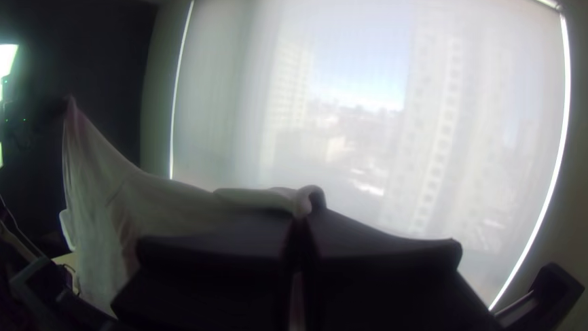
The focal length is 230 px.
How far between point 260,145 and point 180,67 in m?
0.779

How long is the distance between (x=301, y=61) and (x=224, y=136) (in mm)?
522

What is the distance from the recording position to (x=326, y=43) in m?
0.769

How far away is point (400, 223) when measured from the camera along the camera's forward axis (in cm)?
75.6

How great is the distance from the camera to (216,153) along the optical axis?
1.144 metres

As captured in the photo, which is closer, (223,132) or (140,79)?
(223,132)

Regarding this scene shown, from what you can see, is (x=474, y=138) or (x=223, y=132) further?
(x=223, y=132)

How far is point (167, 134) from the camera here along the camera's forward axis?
1.374 metres

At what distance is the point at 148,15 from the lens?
1.320m

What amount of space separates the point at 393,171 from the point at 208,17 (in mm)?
1227

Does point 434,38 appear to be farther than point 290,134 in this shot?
No

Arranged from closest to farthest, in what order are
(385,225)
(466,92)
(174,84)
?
1. (466,92)
2. (385,225)
3. (174,84)

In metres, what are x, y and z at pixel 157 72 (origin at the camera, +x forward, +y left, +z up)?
(1.383, 0.996, 0.648)

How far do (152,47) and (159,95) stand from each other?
1.496ft

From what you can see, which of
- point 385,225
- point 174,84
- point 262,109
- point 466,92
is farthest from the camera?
point 174,84

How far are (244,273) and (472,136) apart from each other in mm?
799

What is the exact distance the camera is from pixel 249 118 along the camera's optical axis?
1.000 meters

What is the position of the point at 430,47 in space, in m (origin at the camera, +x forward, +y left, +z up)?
(0.594, -0.445, 0.377)

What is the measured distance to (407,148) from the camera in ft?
2.304

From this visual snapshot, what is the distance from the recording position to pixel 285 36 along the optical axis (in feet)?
2.775

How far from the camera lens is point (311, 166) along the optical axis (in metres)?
0.888

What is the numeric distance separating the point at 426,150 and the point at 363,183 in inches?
9.82

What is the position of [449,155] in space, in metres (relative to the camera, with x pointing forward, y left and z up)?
(0.634, -0.500, 0.020)
